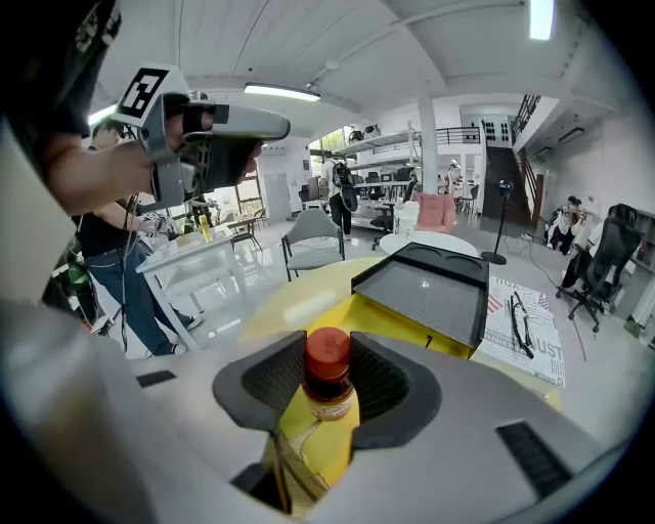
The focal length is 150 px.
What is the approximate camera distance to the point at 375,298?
240 millimetres

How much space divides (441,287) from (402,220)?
435 millimetres

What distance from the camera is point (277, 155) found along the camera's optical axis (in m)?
4.940

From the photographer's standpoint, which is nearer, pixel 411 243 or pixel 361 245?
pixel 411 243

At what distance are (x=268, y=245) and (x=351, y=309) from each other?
353.5 centimetres

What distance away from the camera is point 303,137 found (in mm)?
4075

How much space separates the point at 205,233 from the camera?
2.551 feet

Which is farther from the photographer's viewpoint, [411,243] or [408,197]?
[408,197]

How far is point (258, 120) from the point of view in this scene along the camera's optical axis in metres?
0.116

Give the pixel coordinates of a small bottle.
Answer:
[330, 377]

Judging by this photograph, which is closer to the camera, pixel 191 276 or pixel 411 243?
pixel 411 243

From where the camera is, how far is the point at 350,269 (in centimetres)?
44.9

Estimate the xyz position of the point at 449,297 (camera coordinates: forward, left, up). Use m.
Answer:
(0.211, -0.197, -0.065)

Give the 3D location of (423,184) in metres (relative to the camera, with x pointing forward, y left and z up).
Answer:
(2.419, -1.714, 1.324)

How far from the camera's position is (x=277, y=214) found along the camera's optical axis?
5.716 metres

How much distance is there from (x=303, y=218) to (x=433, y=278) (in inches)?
51.56

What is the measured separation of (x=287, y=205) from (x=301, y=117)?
10.638 feet

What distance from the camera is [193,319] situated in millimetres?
1274
